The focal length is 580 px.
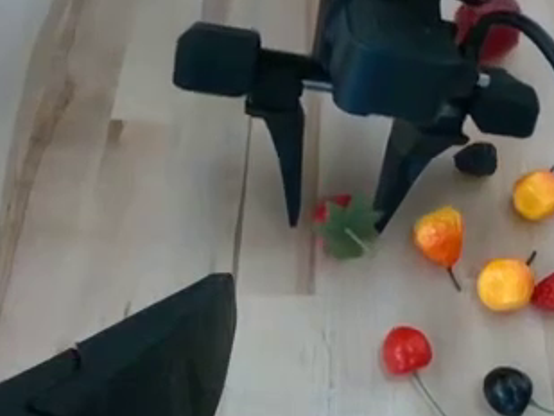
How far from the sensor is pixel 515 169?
36.1cm

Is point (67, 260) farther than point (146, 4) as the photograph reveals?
No

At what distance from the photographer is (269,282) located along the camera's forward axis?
0.330 m

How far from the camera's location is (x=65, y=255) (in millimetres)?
340

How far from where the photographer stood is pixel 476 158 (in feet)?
1.137

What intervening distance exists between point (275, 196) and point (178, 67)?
0.349 feet

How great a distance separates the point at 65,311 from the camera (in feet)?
1.067

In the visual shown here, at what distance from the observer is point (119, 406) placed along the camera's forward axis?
7.1cm

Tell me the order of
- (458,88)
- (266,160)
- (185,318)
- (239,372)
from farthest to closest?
1. (266,160)
2. (239,372)
3. (458,88)
4. (185,318)

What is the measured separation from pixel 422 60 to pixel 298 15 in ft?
0.711

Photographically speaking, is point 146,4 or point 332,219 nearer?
point 332,219

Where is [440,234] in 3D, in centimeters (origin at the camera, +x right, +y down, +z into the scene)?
(9.1, 1.5, 31.5)

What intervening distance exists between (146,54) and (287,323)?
0.682 feet

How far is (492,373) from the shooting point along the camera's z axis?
0.290 m

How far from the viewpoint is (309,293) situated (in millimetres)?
326

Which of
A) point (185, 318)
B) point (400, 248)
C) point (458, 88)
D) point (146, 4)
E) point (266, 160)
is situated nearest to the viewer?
point (185, 318)

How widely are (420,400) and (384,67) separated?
176mm

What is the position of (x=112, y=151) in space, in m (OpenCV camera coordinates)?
(-0.097, -0.034, 0.370)

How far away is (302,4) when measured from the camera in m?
0.427

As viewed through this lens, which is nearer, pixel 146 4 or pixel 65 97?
pixel 65 97

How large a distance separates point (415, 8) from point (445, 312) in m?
0.167

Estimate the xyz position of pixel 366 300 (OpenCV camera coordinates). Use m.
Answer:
(0.051, 0.052, 0.324)
